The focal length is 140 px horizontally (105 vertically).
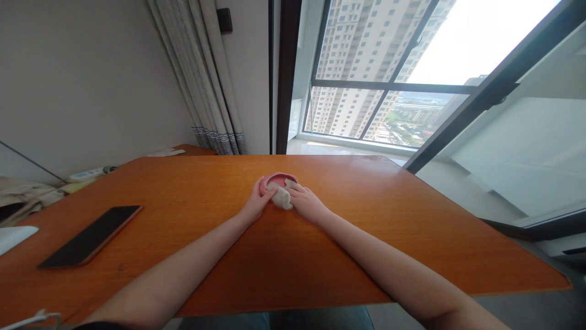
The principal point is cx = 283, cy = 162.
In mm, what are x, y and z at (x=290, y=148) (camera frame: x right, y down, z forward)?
(140, -392, 2963)

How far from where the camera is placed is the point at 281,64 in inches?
31.26

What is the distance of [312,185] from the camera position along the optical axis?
50.8 cm

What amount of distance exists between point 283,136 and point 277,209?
2.861ft

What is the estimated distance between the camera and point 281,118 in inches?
40.79

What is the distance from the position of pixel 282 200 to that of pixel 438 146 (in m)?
1.09

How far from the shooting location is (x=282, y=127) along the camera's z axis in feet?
3.55

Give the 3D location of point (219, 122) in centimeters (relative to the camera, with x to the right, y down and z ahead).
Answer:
(-40.2, -33.3, 88.8)

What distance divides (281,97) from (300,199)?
90.6 centimetres

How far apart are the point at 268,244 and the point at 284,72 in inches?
41.38

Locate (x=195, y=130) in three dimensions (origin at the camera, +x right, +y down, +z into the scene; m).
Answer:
(-0.693, -0.337, 1.115)

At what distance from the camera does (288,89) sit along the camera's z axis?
871 millimetres

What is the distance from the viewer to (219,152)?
112.2 cm

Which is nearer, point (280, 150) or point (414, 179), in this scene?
point (414, 179)

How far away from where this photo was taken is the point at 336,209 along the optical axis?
41.6 cm

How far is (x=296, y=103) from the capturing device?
2222 mm

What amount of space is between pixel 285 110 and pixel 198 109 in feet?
1.88

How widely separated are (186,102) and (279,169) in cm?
89.7

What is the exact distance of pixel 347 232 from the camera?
10.79 inches
